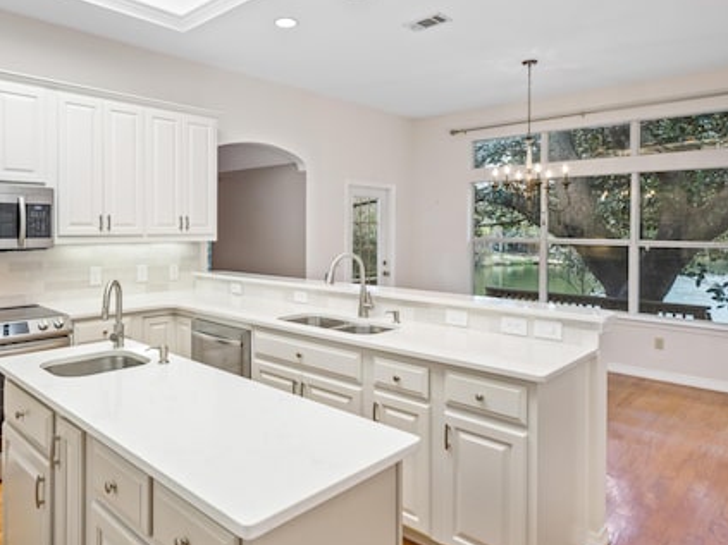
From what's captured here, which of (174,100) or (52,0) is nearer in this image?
(52,0)

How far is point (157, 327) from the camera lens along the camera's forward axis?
381 cm

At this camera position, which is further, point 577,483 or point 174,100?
point 174,100

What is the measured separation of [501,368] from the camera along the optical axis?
2225 millimetres

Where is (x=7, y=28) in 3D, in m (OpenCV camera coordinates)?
(-2.45, -1.68, 3.32)

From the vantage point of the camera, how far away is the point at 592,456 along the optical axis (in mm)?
2645

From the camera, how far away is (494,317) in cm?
289

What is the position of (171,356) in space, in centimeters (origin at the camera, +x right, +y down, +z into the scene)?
(-83, 36, 226)

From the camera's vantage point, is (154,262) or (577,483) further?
(154,262)

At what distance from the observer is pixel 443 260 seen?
711 centimetres

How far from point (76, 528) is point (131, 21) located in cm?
335

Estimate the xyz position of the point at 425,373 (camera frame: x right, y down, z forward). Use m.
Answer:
(0.26, 0.45, 2.49)

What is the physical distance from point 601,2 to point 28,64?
3.91 meters

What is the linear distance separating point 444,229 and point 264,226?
7.65 ft

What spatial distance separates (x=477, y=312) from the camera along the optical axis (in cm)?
294

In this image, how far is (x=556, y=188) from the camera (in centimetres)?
637

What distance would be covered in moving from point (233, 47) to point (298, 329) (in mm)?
2557

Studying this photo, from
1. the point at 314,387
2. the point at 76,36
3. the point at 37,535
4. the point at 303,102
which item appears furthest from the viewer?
the point at 303,102

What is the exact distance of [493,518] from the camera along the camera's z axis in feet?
7.67

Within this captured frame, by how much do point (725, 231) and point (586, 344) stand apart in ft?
12.3

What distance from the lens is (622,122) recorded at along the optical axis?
5.79 meters

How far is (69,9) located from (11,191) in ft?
4.34

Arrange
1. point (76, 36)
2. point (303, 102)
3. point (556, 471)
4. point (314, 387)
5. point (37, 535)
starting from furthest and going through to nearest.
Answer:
point (303, 102) → point (76, 36) → point (314, 387) → point (556, 471) → point (37, 535)
